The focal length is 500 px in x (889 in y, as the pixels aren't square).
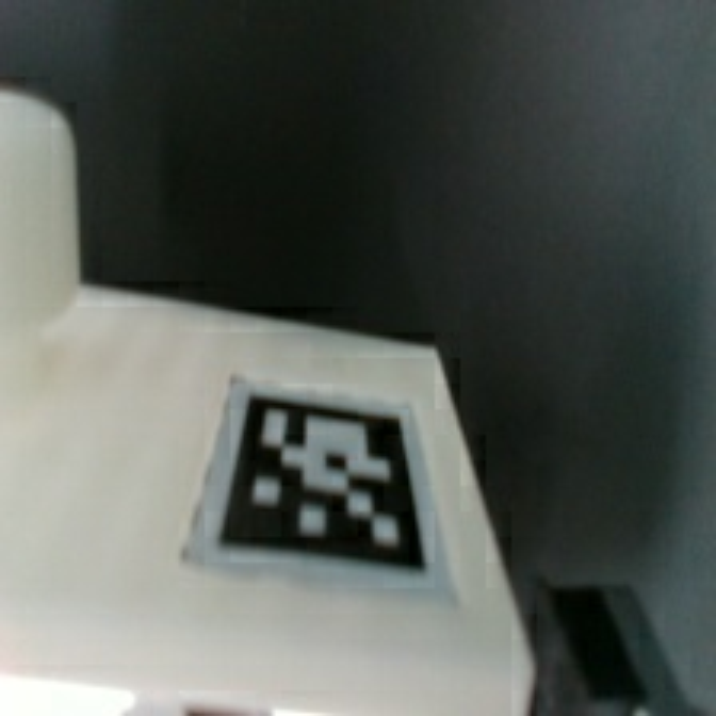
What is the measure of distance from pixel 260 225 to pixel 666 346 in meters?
0.07

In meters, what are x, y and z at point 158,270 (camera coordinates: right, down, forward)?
(-0.032, -0.007, 0.078)

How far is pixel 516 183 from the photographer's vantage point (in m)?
0.08

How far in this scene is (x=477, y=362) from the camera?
0.275ft

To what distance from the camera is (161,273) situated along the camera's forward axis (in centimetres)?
7.8

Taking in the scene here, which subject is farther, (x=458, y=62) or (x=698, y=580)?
(x=698, y=580)

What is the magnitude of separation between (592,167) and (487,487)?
3.4 cm

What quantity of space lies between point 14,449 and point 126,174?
1.27 inches

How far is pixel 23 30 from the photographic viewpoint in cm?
7.1

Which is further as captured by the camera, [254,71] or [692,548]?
[692,548]

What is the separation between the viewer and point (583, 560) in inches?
3.66

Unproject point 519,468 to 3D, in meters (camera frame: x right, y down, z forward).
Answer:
(0.027, 0.011, 0.089)

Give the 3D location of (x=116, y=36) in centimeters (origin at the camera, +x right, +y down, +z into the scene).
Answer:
(-3.5, -2.5, 7.1)

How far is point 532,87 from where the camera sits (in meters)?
0.08

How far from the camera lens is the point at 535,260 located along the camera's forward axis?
8.1cm

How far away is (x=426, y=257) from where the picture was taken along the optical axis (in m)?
0.08

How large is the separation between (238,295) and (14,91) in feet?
0.11

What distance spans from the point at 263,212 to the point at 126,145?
0.02 m

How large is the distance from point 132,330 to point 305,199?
27 mm

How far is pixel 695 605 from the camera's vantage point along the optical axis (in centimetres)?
9.6
